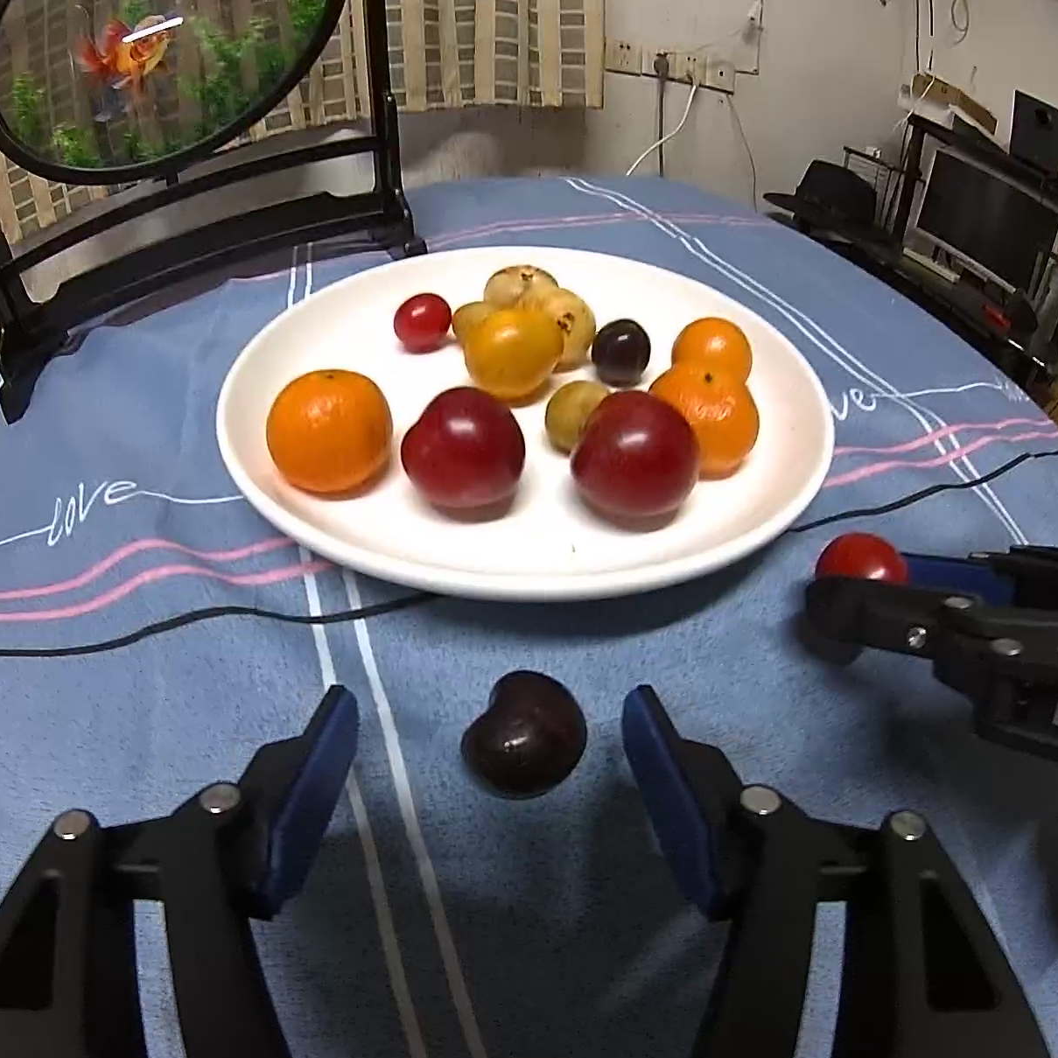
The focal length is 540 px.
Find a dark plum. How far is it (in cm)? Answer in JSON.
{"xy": [524, 732], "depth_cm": 11.9}
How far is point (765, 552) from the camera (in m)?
0.173
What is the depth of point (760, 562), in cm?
17.0
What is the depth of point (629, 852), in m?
0.116
